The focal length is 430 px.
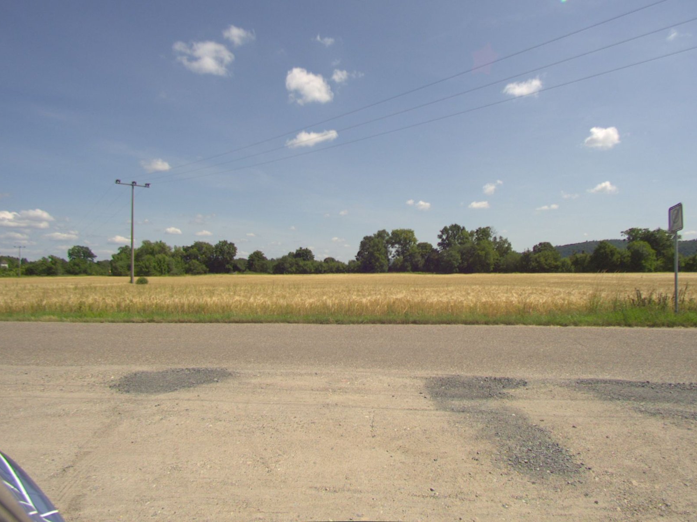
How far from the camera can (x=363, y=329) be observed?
9651 mm

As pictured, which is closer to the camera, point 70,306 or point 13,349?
point 13,349

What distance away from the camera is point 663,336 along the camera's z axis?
325 inches

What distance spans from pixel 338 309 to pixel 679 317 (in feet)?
27.4

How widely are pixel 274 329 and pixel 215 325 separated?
188cm

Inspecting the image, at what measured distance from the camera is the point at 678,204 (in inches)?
418

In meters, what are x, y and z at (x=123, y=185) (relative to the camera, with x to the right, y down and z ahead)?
(-27.56, -8.97, 54.02)

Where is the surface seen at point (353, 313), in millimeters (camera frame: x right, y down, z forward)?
(168, 1475, 12584)

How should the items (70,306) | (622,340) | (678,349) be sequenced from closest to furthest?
(678,349)
(622,340)
(70,306)

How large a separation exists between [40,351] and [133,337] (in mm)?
1602

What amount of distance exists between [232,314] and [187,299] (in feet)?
8.60

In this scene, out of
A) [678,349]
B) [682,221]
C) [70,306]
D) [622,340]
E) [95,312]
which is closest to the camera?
[678,349]

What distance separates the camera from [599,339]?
25.5 ft

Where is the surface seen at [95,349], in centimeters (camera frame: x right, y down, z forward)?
(-446, 152, 778)

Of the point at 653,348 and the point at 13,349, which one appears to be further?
the point at 13,349

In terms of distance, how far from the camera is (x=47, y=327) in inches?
423

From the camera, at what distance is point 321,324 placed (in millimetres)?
10923

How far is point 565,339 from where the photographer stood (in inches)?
311

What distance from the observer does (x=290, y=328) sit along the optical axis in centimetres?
989

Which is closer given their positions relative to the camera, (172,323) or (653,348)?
(653,348)

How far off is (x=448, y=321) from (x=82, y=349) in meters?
7.60

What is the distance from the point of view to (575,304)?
38.6ft

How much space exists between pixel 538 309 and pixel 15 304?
53.3 feet
